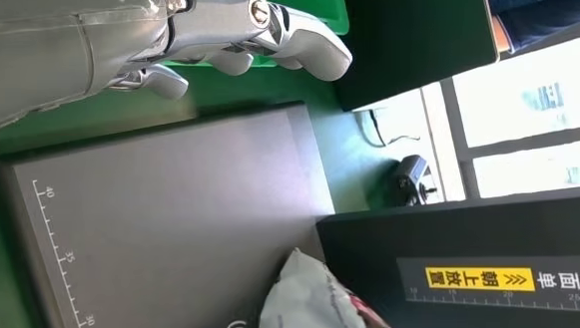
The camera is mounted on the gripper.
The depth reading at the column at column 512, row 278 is 367 mm.
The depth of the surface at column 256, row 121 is 428 mm.
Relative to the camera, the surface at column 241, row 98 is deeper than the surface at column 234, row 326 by 104 mm.
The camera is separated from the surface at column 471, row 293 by 387 mm.
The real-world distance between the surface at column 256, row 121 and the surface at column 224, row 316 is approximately 188 mm.
